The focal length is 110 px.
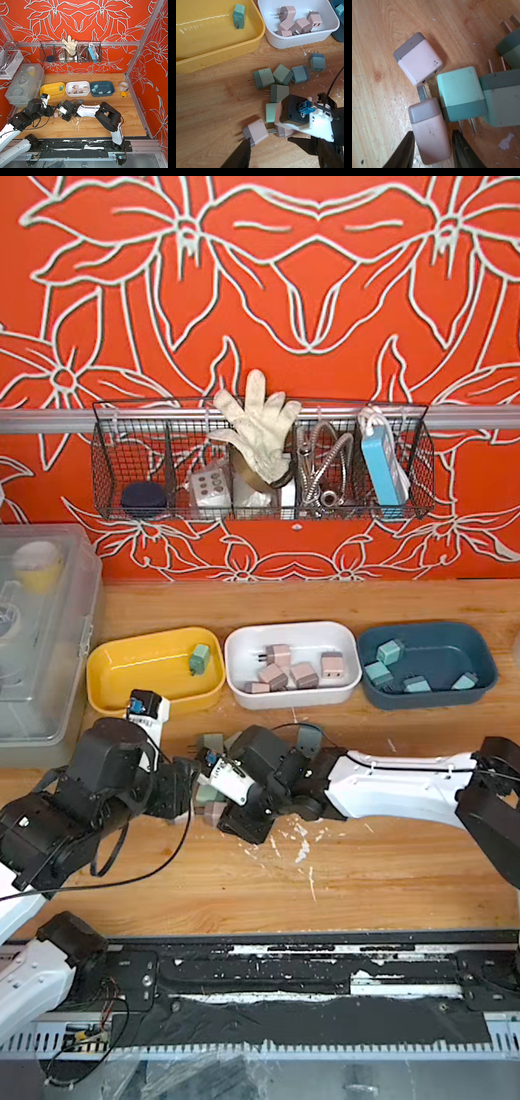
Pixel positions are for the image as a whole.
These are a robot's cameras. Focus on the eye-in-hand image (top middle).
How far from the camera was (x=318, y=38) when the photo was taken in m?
0.326

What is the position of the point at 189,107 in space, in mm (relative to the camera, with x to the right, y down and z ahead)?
(-147, 47, 282)

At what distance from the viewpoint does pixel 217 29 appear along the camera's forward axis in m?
0.345

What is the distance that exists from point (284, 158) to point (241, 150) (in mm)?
215

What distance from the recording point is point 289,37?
27.8 cm

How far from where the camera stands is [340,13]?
37.0 cm

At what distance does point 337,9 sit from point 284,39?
0.940 ft

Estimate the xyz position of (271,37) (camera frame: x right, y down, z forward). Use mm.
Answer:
(33, -116, 296)

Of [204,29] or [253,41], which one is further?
[204,29]

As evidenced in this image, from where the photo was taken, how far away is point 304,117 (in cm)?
13.2

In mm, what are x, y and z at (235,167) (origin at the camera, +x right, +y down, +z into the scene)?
(-13, 46, 74)

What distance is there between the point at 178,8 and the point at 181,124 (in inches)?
9.89

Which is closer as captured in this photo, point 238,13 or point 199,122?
point 199,122

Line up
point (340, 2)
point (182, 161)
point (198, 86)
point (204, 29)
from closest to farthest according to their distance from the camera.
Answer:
point (182, 161), point (198, 86), point (204, 29), point (340, 2)

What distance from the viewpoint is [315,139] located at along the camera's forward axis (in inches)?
5.70

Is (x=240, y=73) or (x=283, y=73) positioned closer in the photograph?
(x=283, y=73)

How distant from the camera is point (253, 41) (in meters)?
0.267

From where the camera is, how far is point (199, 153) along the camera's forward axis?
25.5 cm

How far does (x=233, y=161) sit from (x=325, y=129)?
0.131 metres

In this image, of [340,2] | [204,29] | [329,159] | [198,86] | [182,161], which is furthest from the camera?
[340,2]

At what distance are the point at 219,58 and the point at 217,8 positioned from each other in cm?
15.3

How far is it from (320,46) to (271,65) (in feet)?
0.620

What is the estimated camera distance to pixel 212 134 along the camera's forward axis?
266 mm
